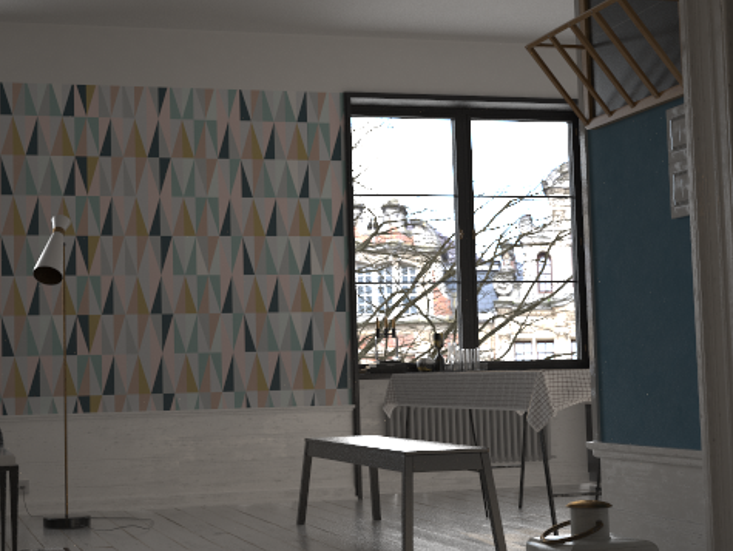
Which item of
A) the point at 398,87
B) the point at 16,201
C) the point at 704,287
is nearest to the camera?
the point at 704,287

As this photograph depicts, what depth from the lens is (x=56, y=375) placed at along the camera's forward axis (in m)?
8.18

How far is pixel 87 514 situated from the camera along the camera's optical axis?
741cm

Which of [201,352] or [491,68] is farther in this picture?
[491,68]

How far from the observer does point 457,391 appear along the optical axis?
6759 millimetres

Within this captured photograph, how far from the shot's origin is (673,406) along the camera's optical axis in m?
3.25

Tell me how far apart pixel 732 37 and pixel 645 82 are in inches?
12.1

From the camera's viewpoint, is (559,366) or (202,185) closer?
(202,185)

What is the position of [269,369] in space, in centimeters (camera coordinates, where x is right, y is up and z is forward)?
(-62, -59, 861)

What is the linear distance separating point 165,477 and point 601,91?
540 cm

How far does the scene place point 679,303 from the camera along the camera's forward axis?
3.23 m

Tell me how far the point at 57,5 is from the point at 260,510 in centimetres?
321

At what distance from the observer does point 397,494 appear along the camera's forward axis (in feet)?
29.4

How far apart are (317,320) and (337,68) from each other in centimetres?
165

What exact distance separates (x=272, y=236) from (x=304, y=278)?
1.11ft

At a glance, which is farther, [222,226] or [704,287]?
[222,226]

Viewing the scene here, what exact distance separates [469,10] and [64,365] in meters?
3.28

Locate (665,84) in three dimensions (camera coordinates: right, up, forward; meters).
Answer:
(0.70, 0.45, 3.26)

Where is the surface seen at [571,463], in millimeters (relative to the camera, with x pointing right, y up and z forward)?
(1408, -1297, 9544)

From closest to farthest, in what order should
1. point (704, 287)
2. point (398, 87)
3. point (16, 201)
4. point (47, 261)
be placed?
point (704, 287) → point (47, 261) → point (16, 201) → point (398, 87)

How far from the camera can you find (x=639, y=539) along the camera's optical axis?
3.17 m

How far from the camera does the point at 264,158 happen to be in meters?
8.71

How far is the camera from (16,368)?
26.6 feet
